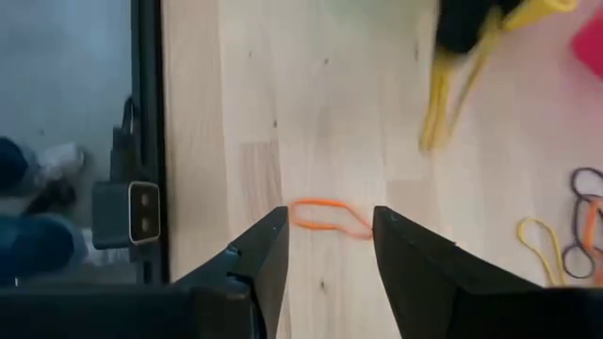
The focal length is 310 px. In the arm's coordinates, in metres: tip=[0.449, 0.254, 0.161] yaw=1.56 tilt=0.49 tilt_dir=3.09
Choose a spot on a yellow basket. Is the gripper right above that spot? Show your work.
Yellow basket: pixel (518, 18)
Going straight down, the gripper lands at: (308, 216)
Gap right in the image ≈ 0.192 m
Gap up in the image ≈ 0.182 m
Image right, in the arm's axes = (cos(yaw), sin(yaw)) = (cos(1.56), sin(1.56)) = (0.011, 1.000)
Image up, in the arm's axes = (-sin(yaw), cos(yaw)) = (-1.000, 0.011)
Move = gap right × image right + gap up × image up = 0.192 × (0.011, 1.000) + 0.182 × (-1.000, 0.011) = (-0.180, 0.194) m
Goal = tip + move = (0.449, 0.254) + (-0.180, 0.194) = (0.269, 0.448) m
Length of the move = √((-0.180)² + 0.194²) = 0.265 m
Lined up (within 0.02 m)? 0.265 ≥ 0.02, so no
